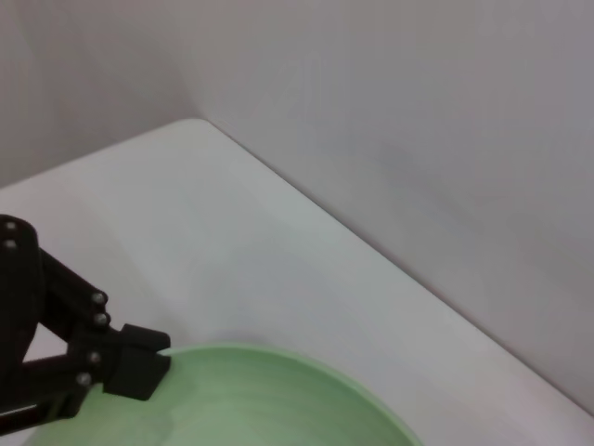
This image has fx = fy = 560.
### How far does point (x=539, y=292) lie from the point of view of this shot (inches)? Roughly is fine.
Its depth is about 16 inches.

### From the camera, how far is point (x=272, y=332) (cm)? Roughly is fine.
Roughly 46 centimetres.

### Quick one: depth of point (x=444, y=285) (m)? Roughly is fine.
I'd estimate 0.48 metres.

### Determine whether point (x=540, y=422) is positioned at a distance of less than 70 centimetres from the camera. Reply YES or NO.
YES.

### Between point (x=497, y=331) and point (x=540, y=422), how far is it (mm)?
My estimate is 76 millimetres.

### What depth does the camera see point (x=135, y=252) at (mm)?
Around 524 millimetres.

